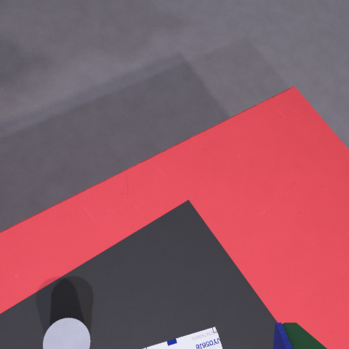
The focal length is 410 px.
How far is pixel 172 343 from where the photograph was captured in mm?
453

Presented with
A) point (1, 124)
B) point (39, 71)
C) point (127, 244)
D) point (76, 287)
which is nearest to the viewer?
point (76, 287)

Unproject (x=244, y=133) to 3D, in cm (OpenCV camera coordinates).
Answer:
(10.1, -5.9, 59.4)

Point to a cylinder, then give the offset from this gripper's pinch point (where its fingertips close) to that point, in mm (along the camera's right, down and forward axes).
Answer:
[66,335], offset (-85, 92, 235)

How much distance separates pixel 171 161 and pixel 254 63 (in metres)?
1.305

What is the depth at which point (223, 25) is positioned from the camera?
178.9 cm

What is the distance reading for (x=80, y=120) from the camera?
1452 millimetres

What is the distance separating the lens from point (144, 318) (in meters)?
0.458

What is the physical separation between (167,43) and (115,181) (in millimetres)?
1286

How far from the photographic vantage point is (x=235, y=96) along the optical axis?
1.634m

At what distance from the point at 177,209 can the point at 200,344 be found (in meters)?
0.161

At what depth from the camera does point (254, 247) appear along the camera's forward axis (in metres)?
0.521

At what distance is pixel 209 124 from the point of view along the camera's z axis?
5.090 feet

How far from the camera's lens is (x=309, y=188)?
575 mm

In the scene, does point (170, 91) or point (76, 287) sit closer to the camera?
point (76, 287)

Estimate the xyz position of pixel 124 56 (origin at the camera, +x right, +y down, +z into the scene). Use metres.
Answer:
(-0.196, -0.463, 1.613)

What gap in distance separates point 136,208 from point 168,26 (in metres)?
1.381

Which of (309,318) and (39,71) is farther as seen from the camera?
(39,71)
